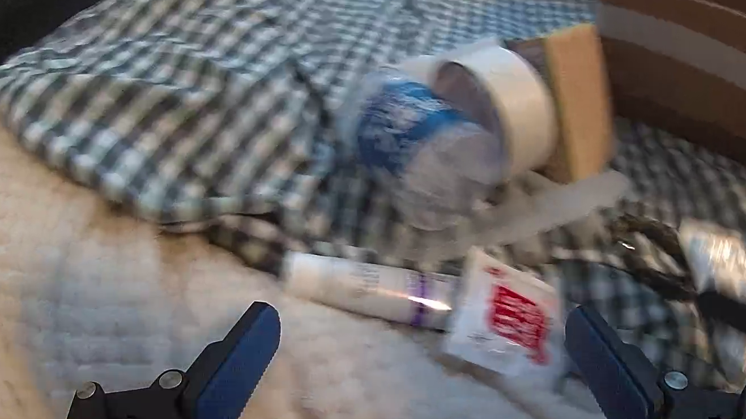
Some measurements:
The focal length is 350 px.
If you stood in front of the camera looking at it, would the beige tape roll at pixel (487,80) be on your right? Answer: no
To set a sponge in the opposite half of the image from the beige tape roll, should the robot put it in the right or left half? Answer: left
